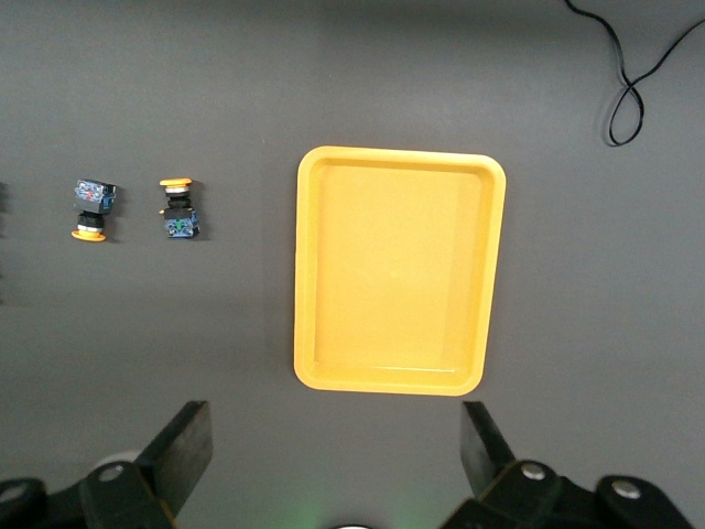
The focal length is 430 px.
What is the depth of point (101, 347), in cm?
62.7
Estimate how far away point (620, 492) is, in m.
0.094
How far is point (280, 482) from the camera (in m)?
0.670
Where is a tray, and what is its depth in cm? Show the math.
Pixel: (397, 270)
Edges: (391, 392), (403, 151)
Size in pixels = √((403 - 391)² + (392 - 151)²) = 241 px
True size ≈ 33.2 cm
Distance = focal length · true size / size in pixels = 430 · 33.2 / 241 = 59.2 cm
